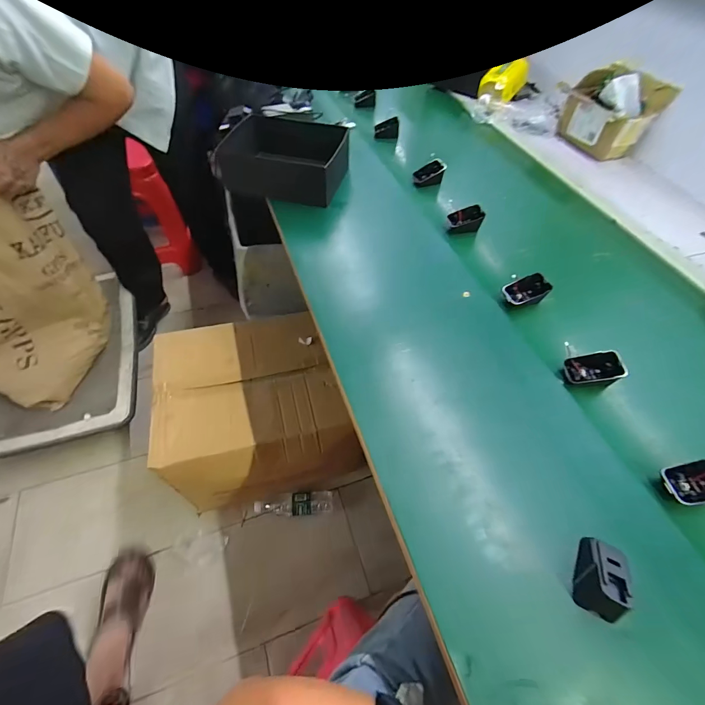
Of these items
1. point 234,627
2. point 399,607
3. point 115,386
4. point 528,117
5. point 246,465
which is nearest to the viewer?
point 399,607

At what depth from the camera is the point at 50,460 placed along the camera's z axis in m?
1.11

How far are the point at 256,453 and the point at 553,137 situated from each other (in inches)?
43.97

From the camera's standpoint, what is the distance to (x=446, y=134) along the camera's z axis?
1.08 metres

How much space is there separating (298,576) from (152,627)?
1.226ft

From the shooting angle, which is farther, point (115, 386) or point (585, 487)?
point (115, 386)

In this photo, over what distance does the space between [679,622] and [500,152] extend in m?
1.04

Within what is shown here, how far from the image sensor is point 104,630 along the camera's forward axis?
755mm

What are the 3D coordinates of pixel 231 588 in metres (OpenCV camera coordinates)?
(-0.326, 0.637, 0.957)

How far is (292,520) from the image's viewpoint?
3.533 feet

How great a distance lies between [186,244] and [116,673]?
141.9 cm

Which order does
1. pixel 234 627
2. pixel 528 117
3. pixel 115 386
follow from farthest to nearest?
pixel 115 386, pixel 528 117, pixel 234 627

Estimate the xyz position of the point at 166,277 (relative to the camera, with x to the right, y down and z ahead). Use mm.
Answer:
(-816, -331, 1554)

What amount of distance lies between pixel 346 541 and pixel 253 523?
282mm

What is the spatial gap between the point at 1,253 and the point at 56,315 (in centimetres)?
20.9

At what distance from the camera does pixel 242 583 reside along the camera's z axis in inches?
38.44

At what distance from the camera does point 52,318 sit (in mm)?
1042

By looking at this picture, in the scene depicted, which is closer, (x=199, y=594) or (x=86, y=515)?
(x=199, y=594)

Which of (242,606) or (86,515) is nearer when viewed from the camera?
(242,606)

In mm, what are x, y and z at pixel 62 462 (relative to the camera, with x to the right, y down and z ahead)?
(-918, 347, 1121)

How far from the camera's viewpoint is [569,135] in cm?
94.2

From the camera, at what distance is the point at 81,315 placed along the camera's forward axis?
1066mm

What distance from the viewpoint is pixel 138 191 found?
4.453ft
